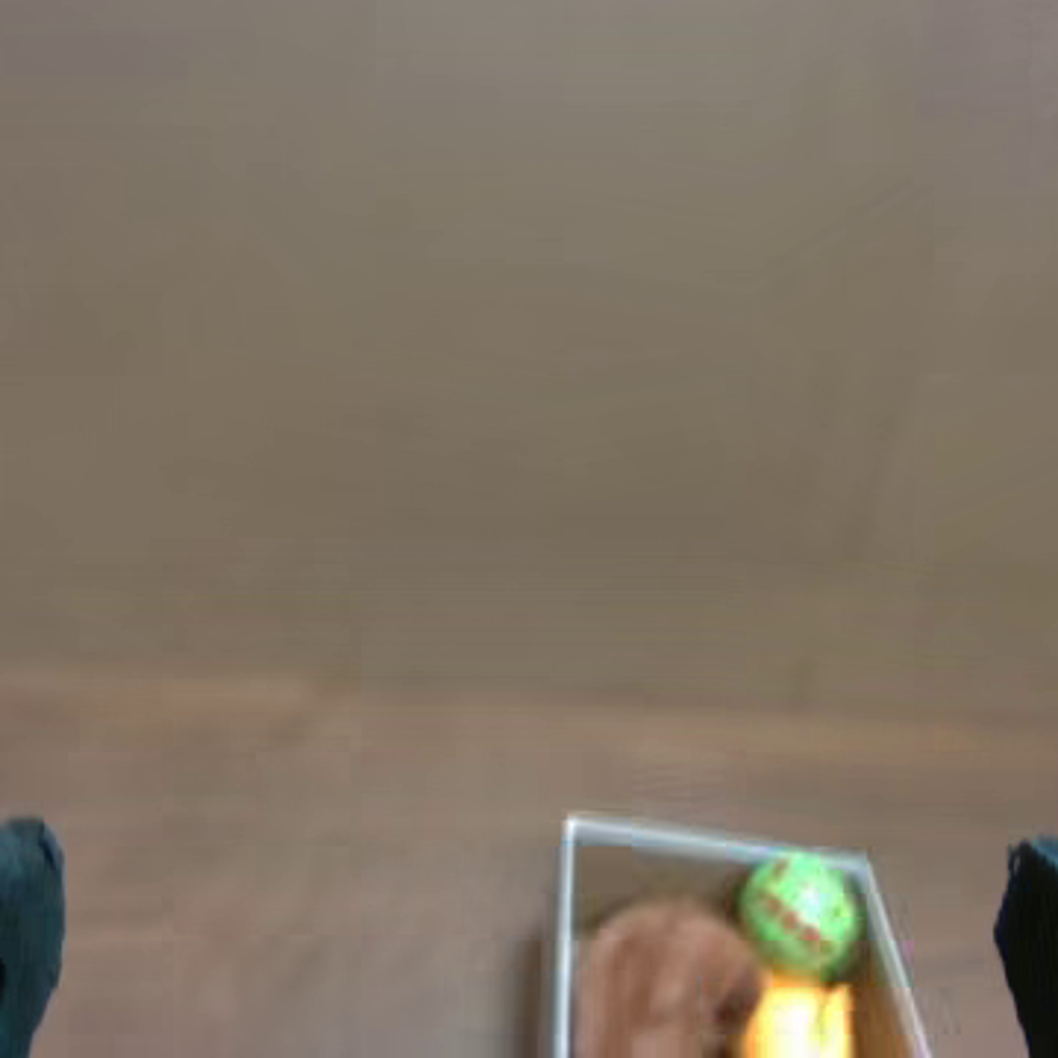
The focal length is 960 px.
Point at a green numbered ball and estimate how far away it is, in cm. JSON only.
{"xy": [803, 915], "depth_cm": 53.0}
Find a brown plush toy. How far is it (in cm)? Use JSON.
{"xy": [671, 968], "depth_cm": 50.6}
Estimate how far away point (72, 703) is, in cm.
73.6
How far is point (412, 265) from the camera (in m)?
0.645
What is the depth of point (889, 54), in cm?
59.9
